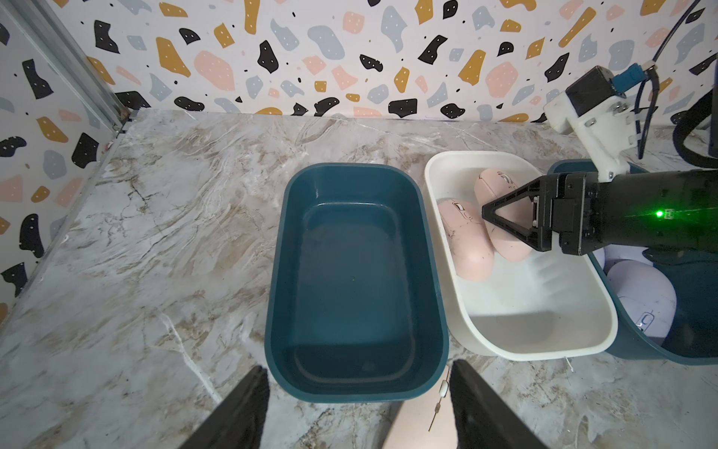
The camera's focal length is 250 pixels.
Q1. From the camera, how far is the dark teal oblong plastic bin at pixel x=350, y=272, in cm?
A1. I'd say 31.6cm.

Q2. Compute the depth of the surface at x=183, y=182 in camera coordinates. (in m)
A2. Roughly 0.372m from the viewpoint.

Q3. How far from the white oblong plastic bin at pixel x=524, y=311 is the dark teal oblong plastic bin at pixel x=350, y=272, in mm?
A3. That's roughly 216mm.

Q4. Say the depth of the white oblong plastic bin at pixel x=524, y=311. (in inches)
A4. The depth is 12.0in.

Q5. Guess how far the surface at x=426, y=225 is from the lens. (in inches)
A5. 10.9in or so.

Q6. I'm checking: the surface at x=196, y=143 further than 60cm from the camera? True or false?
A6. False

